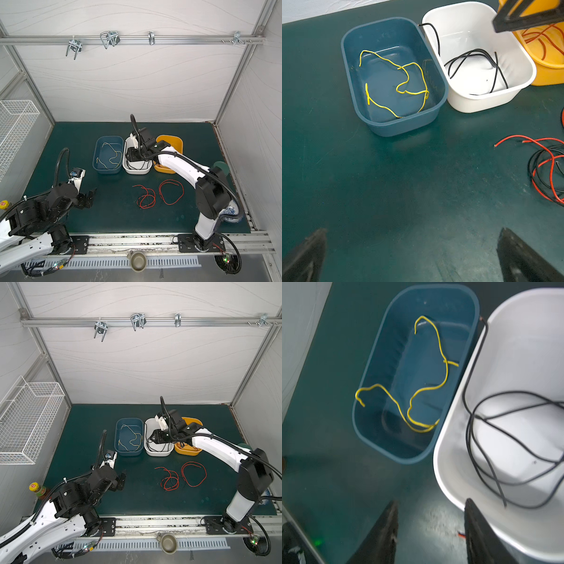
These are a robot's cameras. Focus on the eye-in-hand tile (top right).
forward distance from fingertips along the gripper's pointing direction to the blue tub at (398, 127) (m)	0.22
